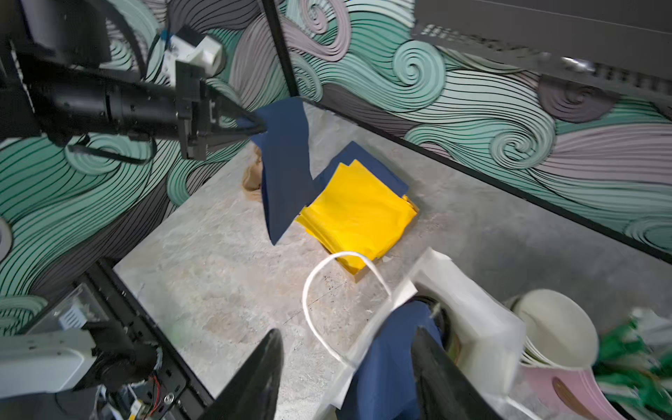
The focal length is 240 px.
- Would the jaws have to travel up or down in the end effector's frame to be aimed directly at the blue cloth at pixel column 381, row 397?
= down
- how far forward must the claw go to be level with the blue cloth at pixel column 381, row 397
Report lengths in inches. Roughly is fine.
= 3
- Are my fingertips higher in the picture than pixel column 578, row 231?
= no
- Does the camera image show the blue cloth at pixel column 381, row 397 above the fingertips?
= no
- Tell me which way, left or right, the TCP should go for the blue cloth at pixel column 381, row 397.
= right
